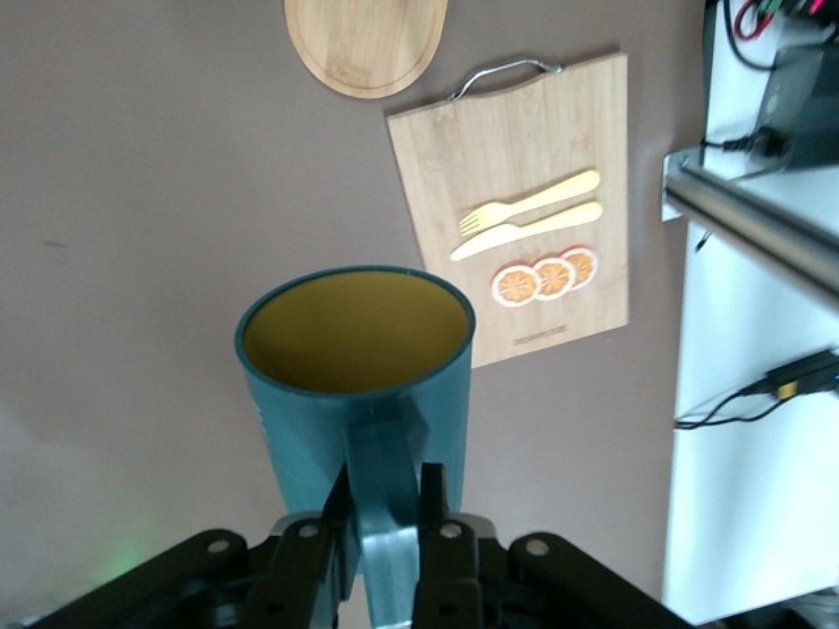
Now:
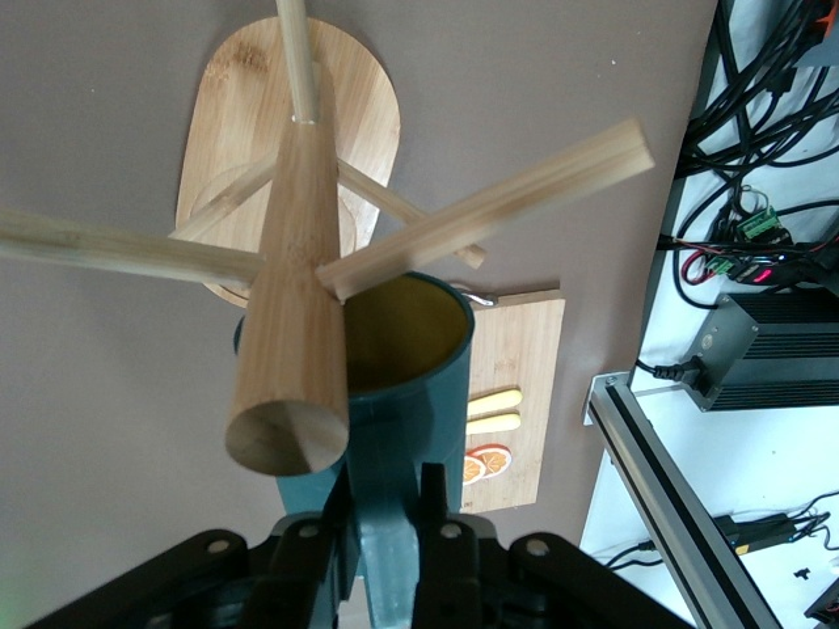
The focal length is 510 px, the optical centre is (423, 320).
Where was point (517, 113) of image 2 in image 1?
out of view
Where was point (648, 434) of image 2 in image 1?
[728, 185]
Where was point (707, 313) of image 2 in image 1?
[768, 77]
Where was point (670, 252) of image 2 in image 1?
[720, 3]
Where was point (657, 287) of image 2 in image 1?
[713, 48]
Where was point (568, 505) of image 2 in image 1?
[659, 332]
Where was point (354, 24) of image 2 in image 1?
out of view
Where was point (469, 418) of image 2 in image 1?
[553, 213]
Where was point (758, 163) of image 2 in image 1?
out of view
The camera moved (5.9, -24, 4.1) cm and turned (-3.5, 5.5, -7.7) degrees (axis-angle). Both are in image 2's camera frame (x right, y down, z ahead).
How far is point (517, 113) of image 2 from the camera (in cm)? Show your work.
Same point in image 1: out of view, so can't triangulate
Estimated depth ≈ 35.6 cm
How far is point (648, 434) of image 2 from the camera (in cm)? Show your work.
Same point in image 1: (728, 185)
Lens distortion: small
With the camera's turn undone = (728, 185) rotated by (3.5, -5.5, 7.7) degrees = (686, 197)
Shift in y = 197 - 434 = -237 px
Pixels from centre = 197 - 320 = -123 px
Depth = (focal length · move down - pixels from centre · move ahead) / shift = (510 · (-24) - (-123) · 4.1) / (-237) = (-12240 - (-504.3)) / (-237) = -11735.7 / (-237) = 49.5 cm
